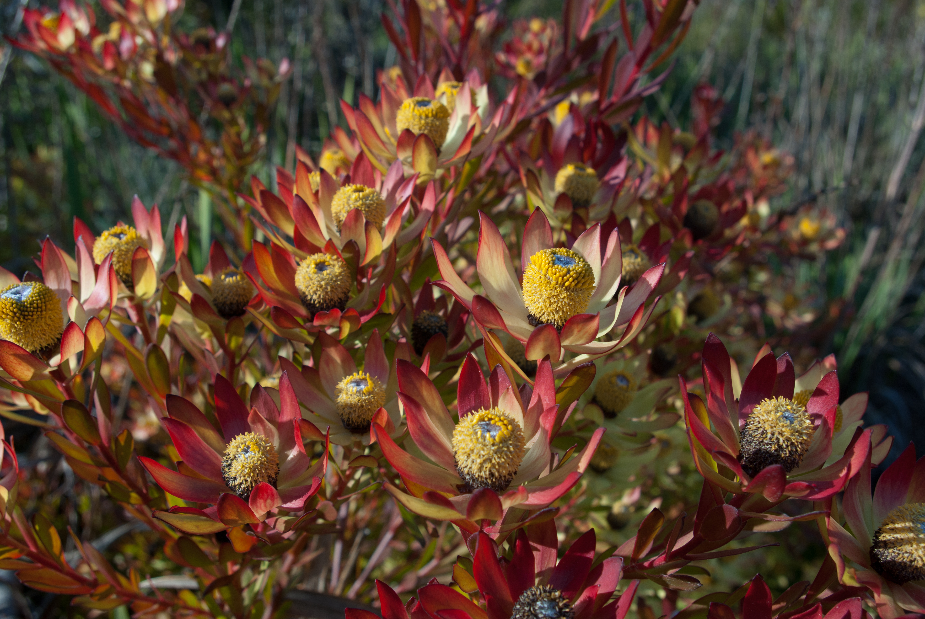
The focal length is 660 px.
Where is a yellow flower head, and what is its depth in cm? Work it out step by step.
Location: (557, 286)
Edge pixels: (540, 324), (572, 251)
Size in pixels = √((572 - 540)² + (324 - 251)²) = 80 px
Physical size ≈ 3.1 cm
Depth = focal length · physical size / size in pixels = 660 · 3.1 / 80 = 25.6 cm
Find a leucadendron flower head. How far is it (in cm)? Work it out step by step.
Location: (553, 292)
Edge pixels: (437, 263), (649, 315)
Size in pixels = √((649 - 437)² + (315 - 263)²) = 218 px
Physical size ≈ 8.6 cm
Depth = focal length · physical size / size in pixels = 660 · 8.6 / 218 = 26.0 cm
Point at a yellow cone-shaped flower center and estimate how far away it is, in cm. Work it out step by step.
Location: (487, 450)
Edge pixels: (486, 487), (489, 409)
Size in pixels = √((489 - 486)² + (487 - 409)²) = 78 px
Physical size ≈ 2.6 cm
Depth = focal length · physical size / size in pixels = 660 · 2.6 / 78 = 22.0 cm
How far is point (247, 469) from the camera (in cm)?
23.7
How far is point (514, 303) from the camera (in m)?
0.273
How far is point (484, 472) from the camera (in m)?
0.220
